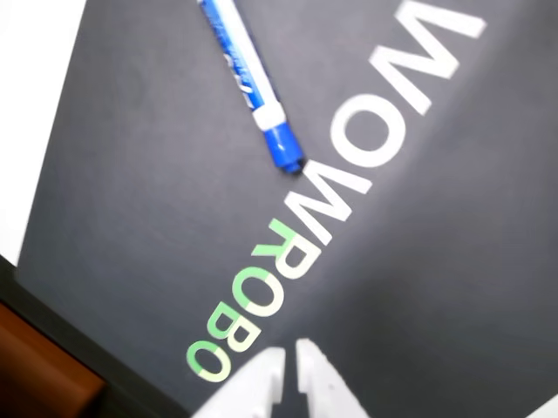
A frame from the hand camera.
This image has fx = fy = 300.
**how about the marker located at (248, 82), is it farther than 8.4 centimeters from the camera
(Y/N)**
Y

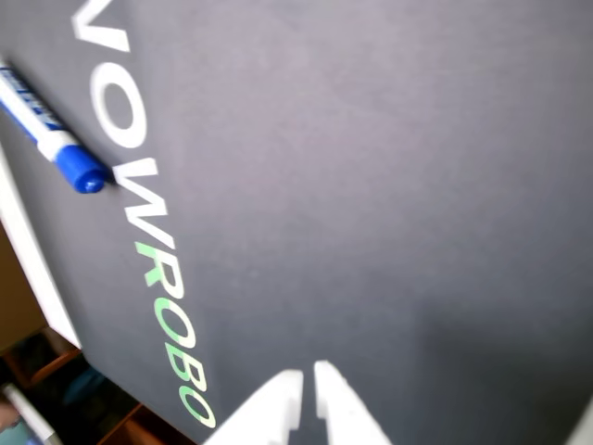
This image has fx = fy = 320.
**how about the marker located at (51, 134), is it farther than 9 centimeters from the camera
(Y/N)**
Y

